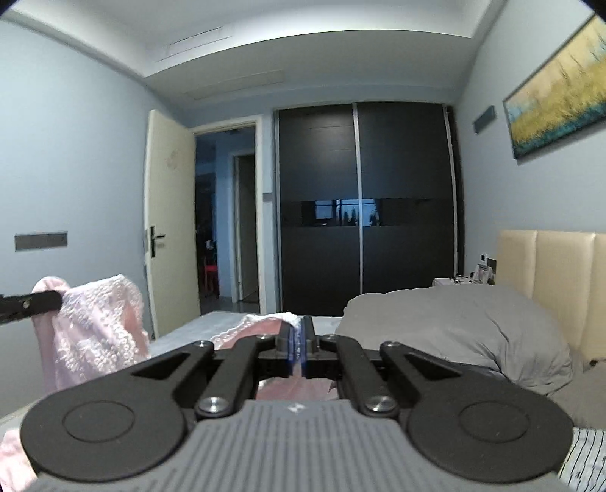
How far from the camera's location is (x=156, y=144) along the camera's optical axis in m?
2.02

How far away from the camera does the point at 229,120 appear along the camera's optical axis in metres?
2.50

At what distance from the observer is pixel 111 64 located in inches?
56.67

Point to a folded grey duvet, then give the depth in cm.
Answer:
(454,333), 79.5 cm

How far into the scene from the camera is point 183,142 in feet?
7.93

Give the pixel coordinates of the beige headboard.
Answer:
(557,280)

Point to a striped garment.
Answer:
(583, 454)

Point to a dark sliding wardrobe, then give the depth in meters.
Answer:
[363, 211], 2.404 meters

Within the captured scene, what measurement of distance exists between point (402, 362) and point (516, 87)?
5.932ft

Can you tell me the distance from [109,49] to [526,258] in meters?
3.01

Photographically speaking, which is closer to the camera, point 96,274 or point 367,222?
point 96,274

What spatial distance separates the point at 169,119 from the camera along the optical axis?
2.16 m

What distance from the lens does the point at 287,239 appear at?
2.59 meters

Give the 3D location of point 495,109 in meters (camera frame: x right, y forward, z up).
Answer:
(1.285, 1.379, 0.960)

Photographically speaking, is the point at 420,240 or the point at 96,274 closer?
the point at 96,274

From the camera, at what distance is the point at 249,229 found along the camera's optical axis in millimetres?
3917

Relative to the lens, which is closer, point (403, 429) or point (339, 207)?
point (403, 429)

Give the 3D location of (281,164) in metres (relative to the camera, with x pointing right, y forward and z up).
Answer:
(-0.176, 2.520, 0.820)

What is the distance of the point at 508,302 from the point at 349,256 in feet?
5.35

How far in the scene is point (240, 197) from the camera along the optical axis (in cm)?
369.6

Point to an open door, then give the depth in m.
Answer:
(166,242), 2.248 m

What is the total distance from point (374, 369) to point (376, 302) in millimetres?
1278
